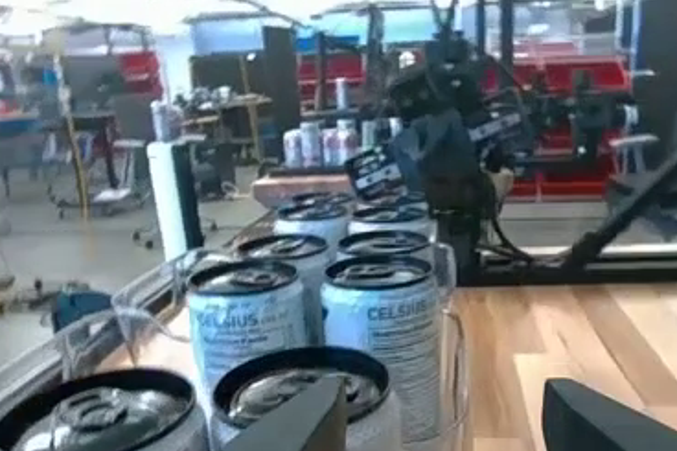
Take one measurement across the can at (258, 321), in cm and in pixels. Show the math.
True span ≈ 5.2 cm
Edge pixels: (192, 330), (303, 316)
Span in the image = √((303 − 192)² + (330 − 316)²) = 112 px
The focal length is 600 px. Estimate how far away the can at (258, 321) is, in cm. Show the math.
Depth = focal length × true span / span in the image = 600 × 5.2 / 112 = 27.9 cm
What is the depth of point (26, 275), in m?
3.914
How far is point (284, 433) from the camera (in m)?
0.081
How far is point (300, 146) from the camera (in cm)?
192.4
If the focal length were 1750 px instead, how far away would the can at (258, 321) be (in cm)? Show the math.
Depth = focal length × true span / span in the image = 1750 × 5.2 / 112 = 81.2 cm
